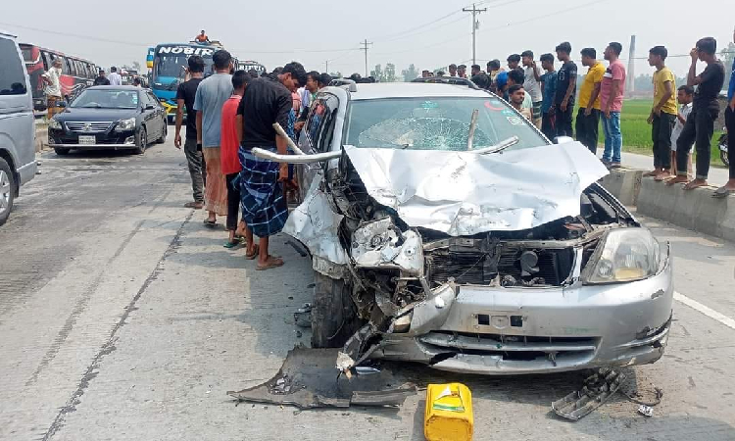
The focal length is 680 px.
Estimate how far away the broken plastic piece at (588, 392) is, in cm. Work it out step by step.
Edges: (558, 417), (620, 372)
Real span ~ 41.6 cm
Span in the image = sqrt((620 - 558)**2 + (417 - 372)**2) = 77 px
Distance from the camera = focal length * real span / span in the image = 680 * 41.6 / 77 = 367.4 cm
